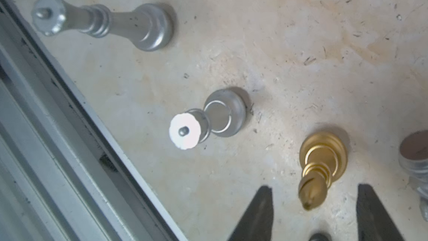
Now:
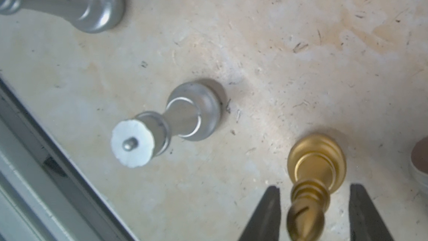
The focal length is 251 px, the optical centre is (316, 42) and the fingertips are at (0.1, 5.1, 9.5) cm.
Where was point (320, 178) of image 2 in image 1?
[325, 162]
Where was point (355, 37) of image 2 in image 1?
[353, 52]
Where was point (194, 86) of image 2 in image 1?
[226, 92]
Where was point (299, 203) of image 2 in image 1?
[307, 176]
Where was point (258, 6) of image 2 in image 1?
[276, 28]
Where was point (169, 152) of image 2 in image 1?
[204, 147]
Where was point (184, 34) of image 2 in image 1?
[218, 51]
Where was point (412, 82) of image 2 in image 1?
[400, 87]
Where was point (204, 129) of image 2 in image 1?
[233, 127]
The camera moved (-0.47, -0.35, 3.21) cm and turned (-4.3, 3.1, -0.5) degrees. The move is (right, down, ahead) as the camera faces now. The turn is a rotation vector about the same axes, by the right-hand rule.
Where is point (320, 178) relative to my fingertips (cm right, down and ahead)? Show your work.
Match in image 1: (325, 162)
Lens distortion: small
Corrected for the turn = (325, 162) rotated by (4.3, -3.1, 0.5) degrees = (310, 140)
Parallax in y = 140 − 178 = -38 px
Pixels from centre = 140 − 42 = 98 px
Depth = (focal length × move down − pixels from centre × move ahead) ÷ parallax = (251 × (-0.35) − 98 × 3.21) ÷ (-38) = (-87.85 − 314.58) ÷ (-38) = -402.43 ÷ (-38) = 10.6 cm
Right of the camera ≈ 0.2 cm
Down from the camera ≈ 5.3 cm
Offset = (right, down, depth) − fingertips = (0.2, 5.3, 10.6) − (0.1, 5.1, 9.5) = (0.1, 0.2, 1.1) cm
If I closed now, would that point be between the fingertips? maybe
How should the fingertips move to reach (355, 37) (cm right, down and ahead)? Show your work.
Match in image 1: (353, 52)
Lens distortion: small
Corrected for the turn = (353, 52) rotated by (4.3, -3.1, 0.5) degrees = (339, 33)
Parallax in x = 339 − 355 = -16 px
Pixels from centre = 339 − 316 = 23 px
Depth = (focal length × move right − pixels from centre × move ahead) ÷ parallax = (251 × (-0.47) − 23 × 3.21) ÷ (-16) = (-117.97 − 73.83) ÷ (-16) = -191.8 ÷ (-16) = 12.0 cm
Right of the camera = (x − centre x) × depth ÷ focal length = (355 − 316) × 12.0 ÷ 251 = 1.9 cm
Down from the camera = (y − centre y) × depth ÷ focal length = (37 − 42) × 12.0 ÷ 251 = -0.2 cm
Offset = (right, down, depth) − fingertips = (1.9, -0.2, 12.0) − (0.1, 5.1, 9.5) = (1.8, -5.3, 2.5) cm
If I closed now, would that point be between the fingertips? no
